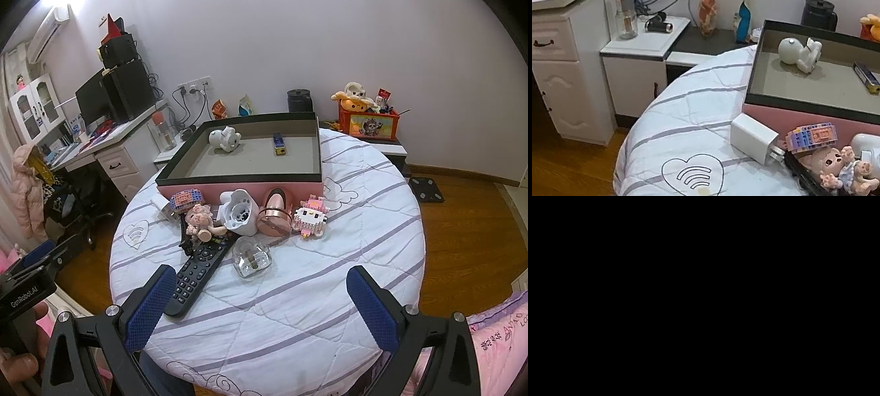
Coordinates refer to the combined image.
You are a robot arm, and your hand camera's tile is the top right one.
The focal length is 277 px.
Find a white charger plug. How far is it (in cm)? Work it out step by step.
Position in the image: (753, 136)
Opposite edges: (730, 125), (782, 156)
Span in pixels = sqrt((782 - 730)**2 + (156 - 125)**2) = 61 px
Actual span ~ 6.6 cm
Distance = focal length * actual span / span in pixels = 277 * 6.6 / 61 = 30.0 cm
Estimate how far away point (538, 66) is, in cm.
91.1
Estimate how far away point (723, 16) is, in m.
1.279
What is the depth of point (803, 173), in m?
0.279
